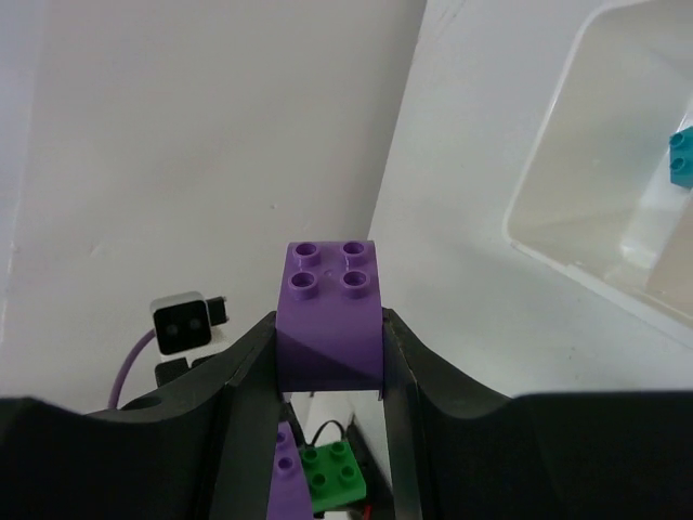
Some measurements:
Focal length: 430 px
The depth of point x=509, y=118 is 17.3 inches.
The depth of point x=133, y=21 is 24.9 inches.
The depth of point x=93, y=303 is 27.7 inches.
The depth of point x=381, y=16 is 29.3 inches.
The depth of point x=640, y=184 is 11.1 inches.
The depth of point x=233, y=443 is 3.0 inches.
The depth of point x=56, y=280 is 26.6 inches.
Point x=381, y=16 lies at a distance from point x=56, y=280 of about 27.5 inches.
